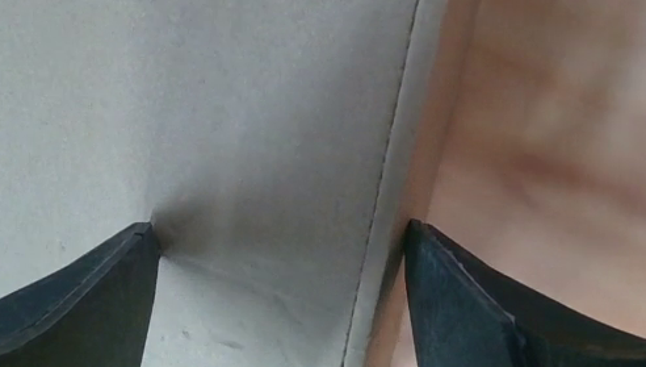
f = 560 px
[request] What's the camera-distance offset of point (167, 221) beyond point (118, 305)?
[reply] 34 mm.
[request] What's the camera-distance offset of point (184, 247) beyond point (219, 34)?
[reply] 21 mm.
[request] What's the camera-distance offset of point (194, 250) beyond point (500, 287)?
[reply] 44 mm.
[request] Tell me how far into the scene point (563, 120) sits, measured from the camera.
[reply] 160 mm.
